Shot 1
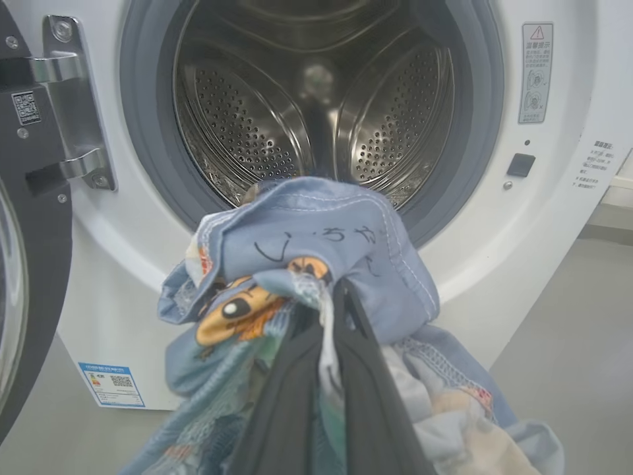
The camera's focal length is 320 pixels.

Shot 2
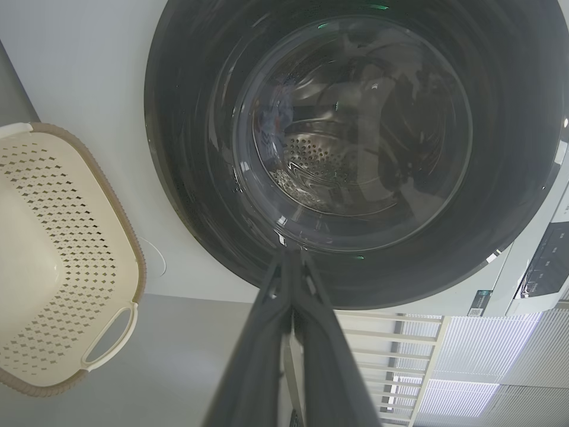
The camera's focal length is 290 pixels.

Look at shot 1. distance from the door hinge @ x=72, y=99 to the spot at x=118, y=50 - 47 millimeters
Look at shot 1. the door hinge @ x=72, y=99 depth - 228 millimeters
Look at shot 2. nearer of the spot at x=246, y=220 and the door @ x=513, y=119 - the door @ x=513, y=119
